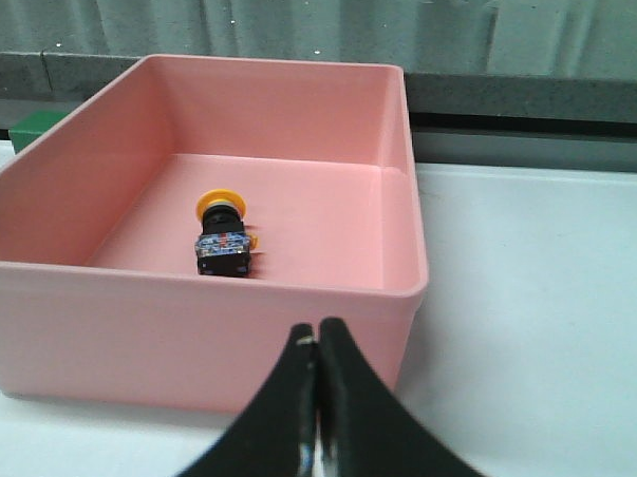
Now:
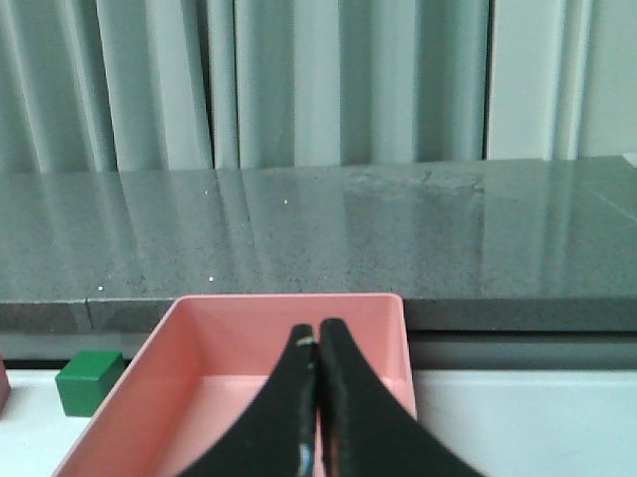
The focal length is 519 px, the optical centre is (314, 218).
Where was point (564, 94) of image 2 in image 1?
out of view
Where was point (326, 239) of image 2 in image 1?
[320, 25]
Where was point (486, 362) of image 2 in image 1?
[483, 154]
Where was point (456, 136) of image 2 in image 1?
out of view
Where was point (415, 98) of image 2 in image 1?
out of view
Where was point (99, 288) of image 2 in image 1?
[57, 45]
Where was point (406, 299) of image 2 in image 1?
[407, 73]
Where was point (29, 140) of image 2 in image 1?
out of view
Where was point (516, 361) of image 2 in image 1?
[515, 154]
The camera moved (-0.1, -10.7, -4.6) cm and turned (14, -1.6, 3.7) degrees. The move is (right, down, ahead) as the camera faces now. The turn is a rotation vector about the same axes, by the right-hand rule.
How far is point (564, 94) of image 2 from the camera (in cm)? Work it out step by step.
Match in image 1: out of view, so can't triangulate
Depth by eye ≈ 107.0 cm
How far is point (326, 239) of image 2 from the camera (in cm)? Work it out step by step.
Match in image 1: (320, 25)
Lens distortion: small
Without the rotation = (320, 25) rotated by (-14, 1.6, -3.7) degrees = (326, 159)
Disparity in y = 159 - 239 = -80 px
Pixels from centre = 159 - 218 = -59 px
Depth = (focal length × move down - pixels from centre × move ahead) / disparity = (519 × (-10.7) - (-59) × (-4.6)) / (-80) = (-5553.3 - 271.4) / (-80) = -5824.7 / (-80) = 72.8 cm
